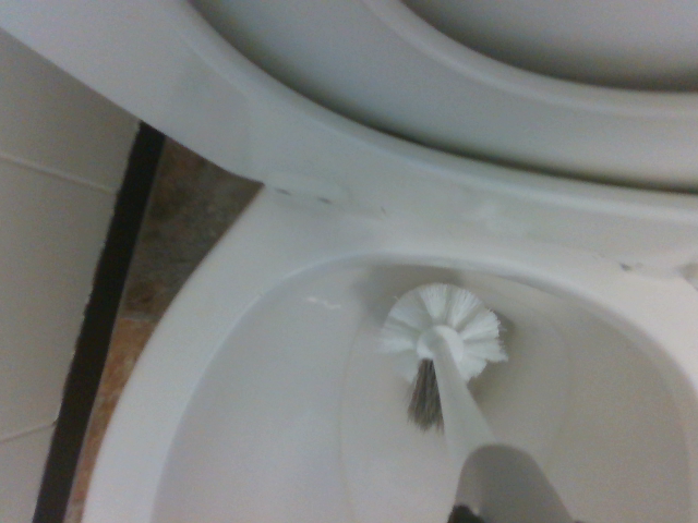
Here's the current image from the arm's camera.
Is the separation between the spot at pixel (284, 389) and the camera under 100 cm? True or false?
true
What distance is the spot at pixel (325, 229) from the camera at, in cm?
34.0 cm
The spot at pixel (410, 177) is how far from the camera, in cm?
24.7 cm
Not the pixel distance, the real one: how far is the spot at pixel (325, 229) from the spot at pixel (377, 459), in cm?
25.4 cm
What depth would a depth sensor at the camera report for the spot at pixel (361, 455), in cm?
52.0 cm
